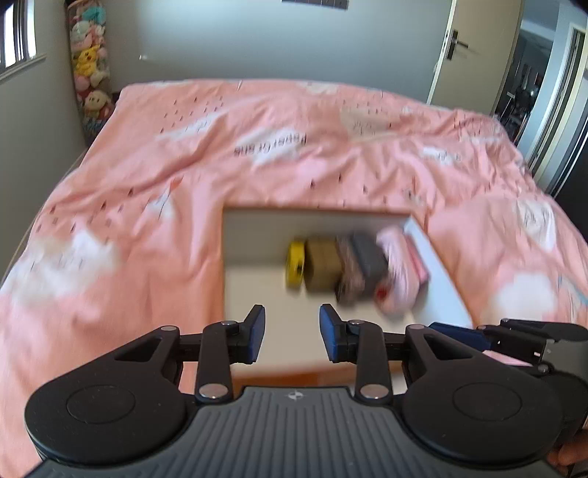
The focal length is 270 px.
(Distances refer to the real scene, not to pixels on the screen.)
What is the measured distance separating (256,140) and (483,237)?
1.780ft

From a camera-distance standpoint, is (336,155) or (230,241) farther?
(336,155)

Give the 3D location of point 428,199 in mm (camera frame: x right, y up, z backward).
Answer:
(324, 113, -602)

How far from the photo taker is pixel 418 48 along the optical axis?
4.761 feet

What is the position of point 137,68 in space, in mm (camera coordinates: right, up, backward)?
(-1095, 1225, -1362)

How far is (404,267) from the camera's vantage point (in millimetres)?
373

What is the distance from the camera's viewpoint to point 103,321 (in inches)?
9.57

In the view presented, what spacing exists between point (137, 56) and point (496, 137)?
2144 millimetres

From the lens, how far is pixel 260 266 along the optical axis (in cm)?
42.7

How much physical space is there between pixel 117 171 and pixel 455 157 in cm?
96.0

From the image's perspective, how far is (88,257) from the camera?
0.304 meters

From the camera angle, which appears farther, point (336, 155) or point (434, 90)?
point (434, 90)

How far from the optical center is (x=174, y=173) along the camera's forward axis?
53.9 cm

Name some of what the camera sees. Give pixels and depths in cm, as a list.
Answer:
- white box (257, 228): 37.9 cm

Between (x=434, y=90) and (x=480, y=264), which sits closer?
(x=480, y=264)

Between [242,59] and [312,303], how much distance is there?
5.797 feet

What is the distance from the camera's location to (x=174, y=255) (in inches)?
15.57

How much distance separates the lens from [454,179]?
0.669 meters
